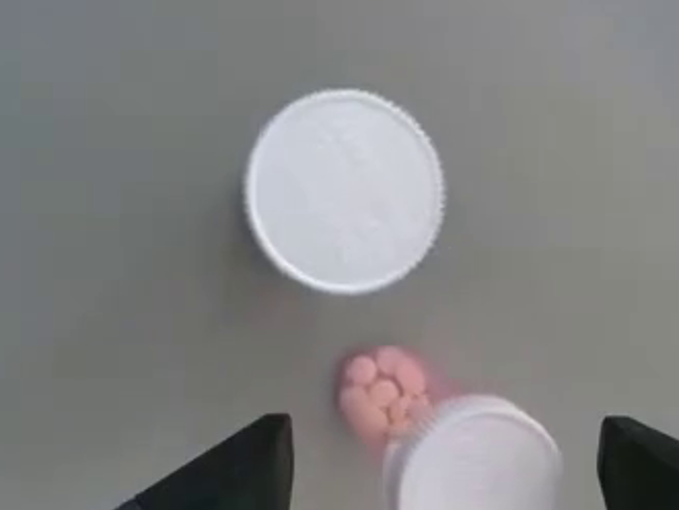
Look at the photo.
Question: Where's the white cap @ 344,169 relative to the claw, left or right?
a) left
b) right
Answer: a

